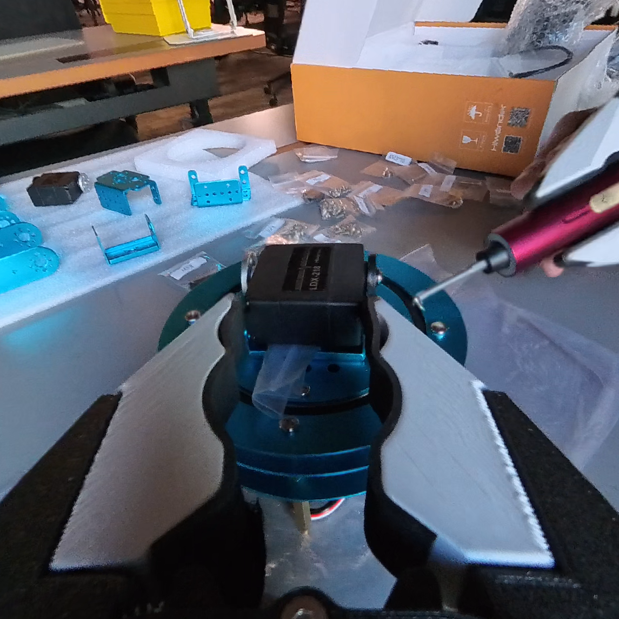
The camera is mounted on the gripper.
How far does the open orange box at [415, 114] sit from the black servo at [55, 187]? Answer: approx. 37.1 cm
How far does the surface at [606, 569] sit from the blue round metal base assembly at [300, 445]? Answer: approx. 8.6 cm
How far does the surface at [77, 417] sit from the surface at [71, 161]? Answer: approx. 44.3 cm
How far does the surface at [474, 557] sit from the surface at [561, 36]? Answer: approx. 67.4 cm
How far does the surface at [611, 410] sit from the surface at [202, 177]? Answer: approx. 40.4 cm
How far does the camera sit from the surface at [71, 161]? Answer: approx. 56.7 cm
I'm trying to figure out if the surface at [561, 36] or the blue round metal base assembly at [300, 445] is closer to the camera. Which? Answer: the blue round metal base assembly at [300, 445]
